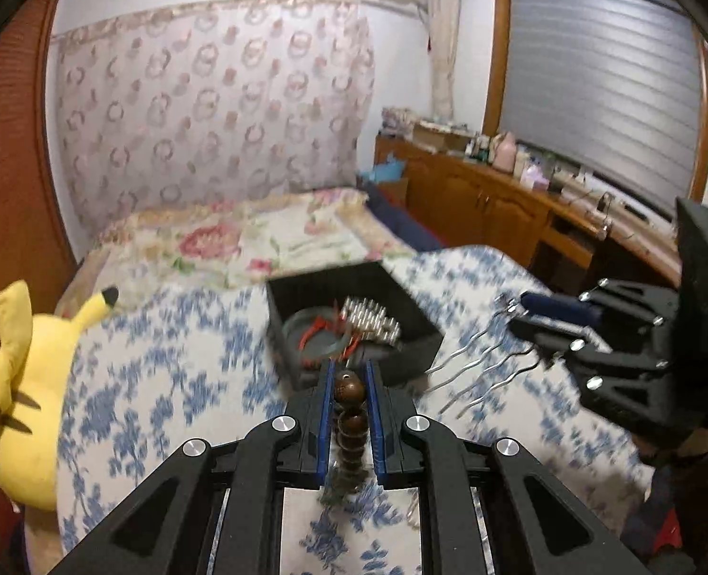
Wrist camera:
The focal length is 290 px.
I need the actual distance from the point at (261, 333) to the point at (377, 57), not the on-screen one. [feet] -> 7.7 feet
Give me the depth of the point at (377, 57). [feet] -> 5.7 feet
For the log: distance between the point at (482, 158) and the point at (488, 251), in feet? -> 5.0 feet
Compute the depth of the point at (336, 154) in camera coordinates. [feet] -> 6.8 feet
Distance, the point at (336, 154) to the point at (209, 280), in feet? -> 5.3 feet
